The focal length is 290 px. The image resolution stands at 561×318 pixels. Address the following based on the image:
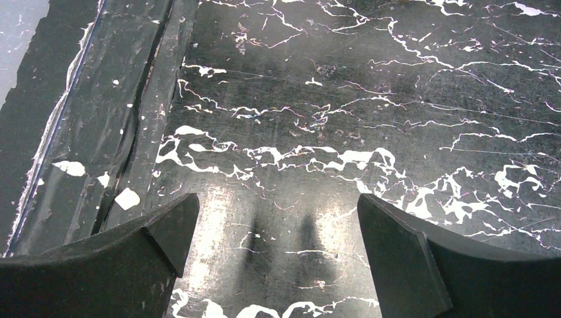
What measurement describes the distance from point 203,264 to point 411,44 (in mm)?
291

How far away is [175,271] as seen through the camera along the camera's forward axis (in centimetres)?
11.9

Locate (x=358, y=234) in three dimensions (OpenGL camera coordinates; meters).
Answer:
(0.066, -0.063, -0.247)

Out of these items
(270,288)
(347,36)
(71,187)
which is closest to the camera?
(270,288)

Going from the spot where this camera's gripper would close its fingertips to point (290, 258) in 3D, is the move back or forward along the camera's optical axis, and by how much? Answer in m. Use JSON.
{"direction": "forward", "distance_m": 0.092}

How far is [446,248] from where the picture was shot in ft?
0.240

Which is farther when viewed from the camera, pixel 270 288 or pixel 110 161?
pixel 110 161

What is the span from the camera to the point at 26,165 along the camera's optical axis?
257mm

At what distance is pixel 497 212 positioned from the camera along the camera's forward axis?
0.252 m

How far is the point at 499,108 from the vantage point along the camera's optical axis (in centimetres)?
27.5

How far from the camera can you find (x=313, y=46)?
290mm

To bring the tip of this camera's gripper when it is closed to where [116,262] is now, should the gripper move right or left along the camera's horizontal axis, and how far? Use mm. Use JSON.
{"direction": "left", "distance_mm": 43}

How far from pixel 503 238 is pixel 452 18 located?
22.4cm

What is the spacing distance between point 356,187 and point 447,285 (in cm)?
18.9

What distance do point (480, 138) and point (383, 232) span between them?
221mm

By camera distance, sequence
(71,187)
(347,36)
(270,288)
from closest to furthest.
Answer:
1. (270,288)
2. (71,187)
3. (347,36)

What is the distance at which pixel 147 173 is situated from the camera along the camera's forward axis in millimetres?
267

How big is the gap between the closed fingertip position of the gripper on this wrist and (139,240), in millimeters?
73

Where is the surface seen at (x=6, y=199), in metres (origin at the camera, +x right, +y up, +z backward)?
(-0.241, -0.033, -0.249)

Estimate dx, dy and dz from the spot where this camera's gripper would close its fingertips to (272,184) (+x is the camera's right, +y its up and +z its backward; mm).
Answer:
(-5, -1, -107)

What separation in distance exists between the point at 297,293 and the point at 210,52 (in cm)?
23.9

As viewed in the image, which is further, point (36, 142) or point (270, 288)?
point (36, 142)

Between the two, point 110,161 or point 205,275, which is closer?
point 205,275

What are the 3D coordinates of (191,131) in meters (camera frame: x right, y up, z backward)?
(-0.084, 0.028, -0.268)

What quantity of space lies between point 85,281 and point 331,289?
20.7cm

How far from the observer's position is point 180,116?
0.271 metres

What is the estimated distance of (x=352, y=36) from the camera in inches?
11.53
